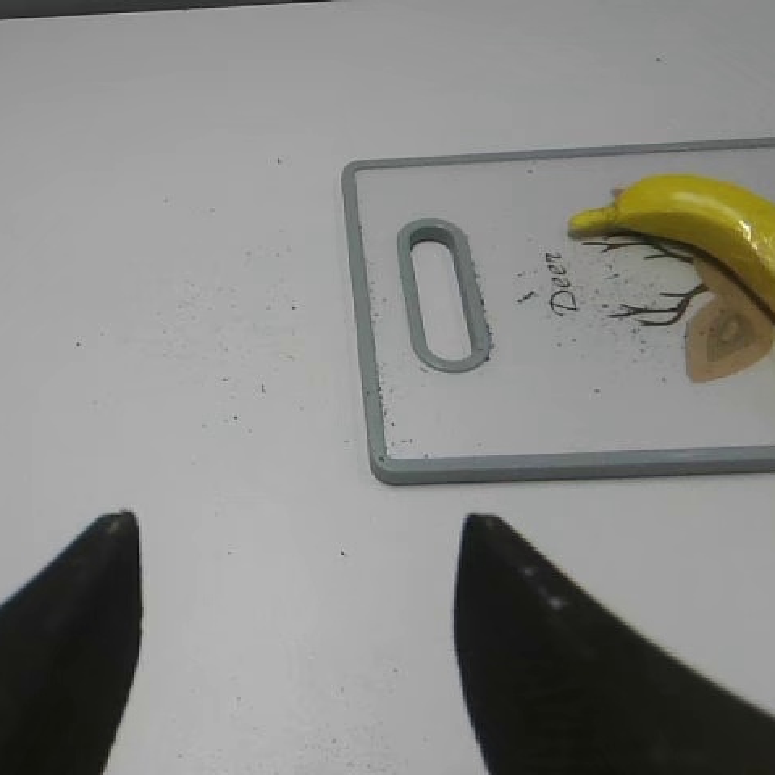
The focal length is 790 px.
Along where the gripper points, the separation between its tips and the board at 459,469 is 22.5 centimeters.
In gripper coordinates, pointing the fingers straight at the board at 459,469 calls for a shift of 7.7 centimeters to the right and 10.1 centimeters down.
